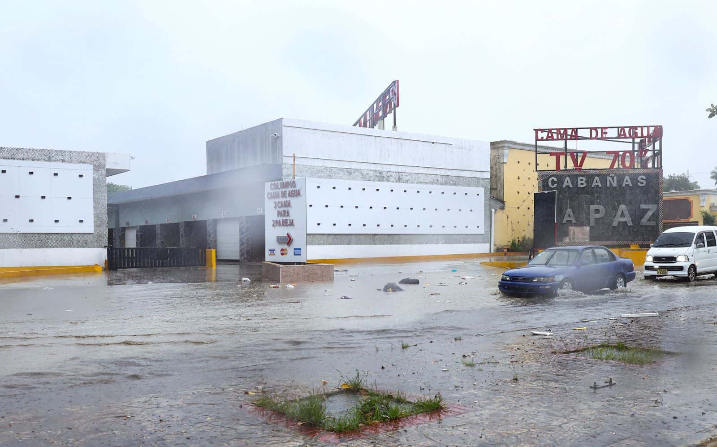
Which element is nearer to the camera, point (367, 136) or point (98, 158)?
point (98, 158)

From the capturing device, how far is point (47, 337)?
10594 millimetres

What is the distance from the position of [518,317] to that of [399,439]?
838 cm

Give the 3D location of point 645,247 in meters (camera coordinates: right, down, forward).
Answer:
(16.38, 1.38, 35.09)

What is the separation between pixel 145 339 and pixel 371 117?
4410cm

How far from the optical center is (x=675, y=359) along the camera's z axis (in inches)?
327

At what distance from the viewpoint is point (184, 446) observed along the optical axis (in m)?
4.96

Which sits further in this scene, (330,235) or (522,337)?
(330,235)

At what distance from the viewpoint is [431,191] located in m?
43.9

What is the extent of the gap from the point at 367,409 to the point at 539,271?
11.8 meters

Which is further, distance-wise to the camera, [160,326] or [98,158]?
[98,158]

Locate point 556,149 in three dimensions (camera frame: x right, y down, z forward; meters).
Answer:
(17.42, -6.51, 54.06)

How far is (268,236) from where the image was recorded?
105 feet

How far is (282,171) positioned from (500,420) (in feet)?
105

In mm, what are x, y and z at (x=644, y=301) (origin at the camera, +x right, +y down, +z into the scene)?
(7332, 2001, 15758)

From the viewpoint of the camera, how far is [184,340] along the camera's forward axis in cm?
1030

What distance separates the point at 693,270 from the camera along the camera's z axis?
72.6 feet

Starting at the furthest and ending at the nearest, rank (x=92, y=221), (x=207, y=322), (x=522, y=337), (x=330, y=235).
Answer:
(x=330, y=235) → (x=92, y=221) → (x=207, y=322) → (x=522, y=337)

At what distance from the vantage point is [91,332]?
11070 mm

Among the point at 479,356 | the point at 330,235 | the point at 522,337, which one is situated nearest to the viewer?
the point at 479,356

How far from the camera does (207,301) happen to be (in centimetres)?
1627

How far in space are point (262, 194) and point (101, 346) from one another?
2937 cm

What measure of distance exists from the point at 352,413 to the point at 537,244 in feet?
108
